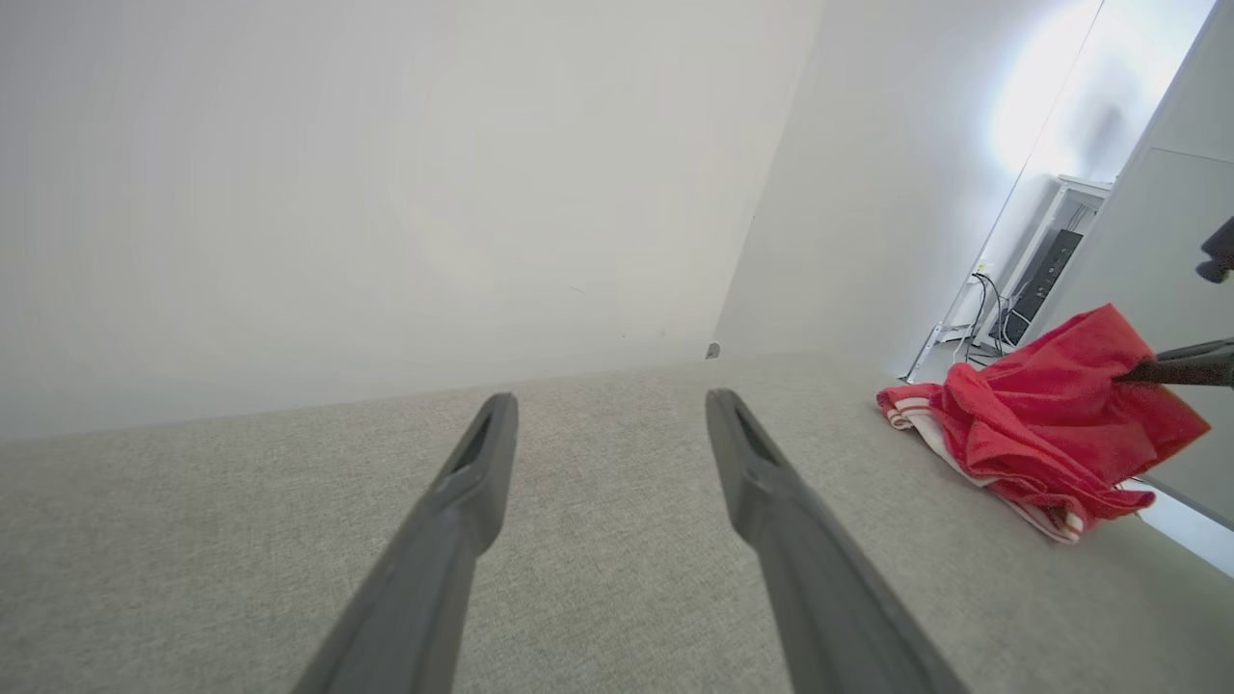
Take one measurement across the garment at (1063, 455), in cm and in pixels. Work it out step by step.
Physical span: about 14.5 cm
Edges: (1013, 353), (1096, 520)
Apparent span = sqrt((1096 - 1013)^2 + (520 - 353)^2) = 186 px
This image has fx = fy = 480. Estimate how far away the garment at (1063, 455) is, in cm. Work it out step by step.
Depth = focal length * physical span / apparent span = 480 * 14.5 / 186 = 37.4 cm
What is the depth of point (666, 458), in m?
0.294
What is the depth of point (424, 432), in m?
0.281
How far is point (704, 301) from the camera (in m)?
0.656
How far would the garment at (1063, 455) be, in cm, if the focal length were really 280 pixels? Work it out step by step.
Depth = focal length * physical span / apparent span = 280 * 14.5 / 186 = 21.8 cm
